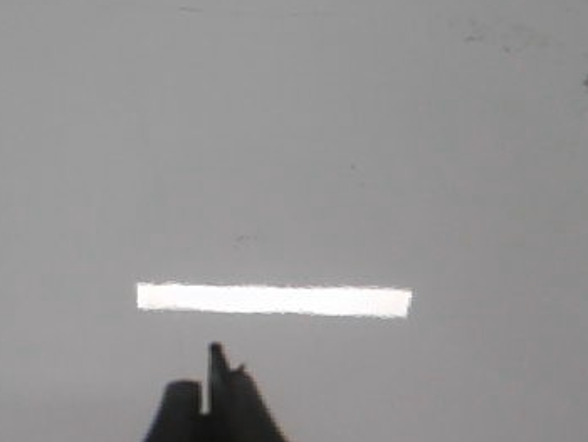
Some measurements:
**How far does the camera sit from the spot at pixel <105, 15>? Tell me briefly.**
The z-distance from the camera to the spot at pixel <105, 15> is 34.4 centimetres.

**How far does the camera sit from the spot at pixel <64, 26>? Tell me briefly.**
The z-distance from the camera to the spot at pixel <64, 26> is 34.2 centimetres.

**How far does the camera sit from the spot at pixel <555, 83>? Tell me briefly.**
The z-distance from the camera to the spot at pixel <555, 83> is 35.9 centimetres.

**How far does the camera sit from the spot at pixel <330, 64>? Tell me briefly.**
The z-distance from the camera to the spot at pixel <330, 64> is 35.1 centimetres.

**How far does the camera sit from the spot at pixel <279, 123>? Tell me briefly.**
The z-distance from the camera to the spot at pixel <279, 123> is 34.5 centimetres.

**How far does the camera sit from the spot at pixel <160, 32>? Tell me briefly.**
The z-distance from the camera to the spot at pixel <160, 32> is 34.6 centimetres.

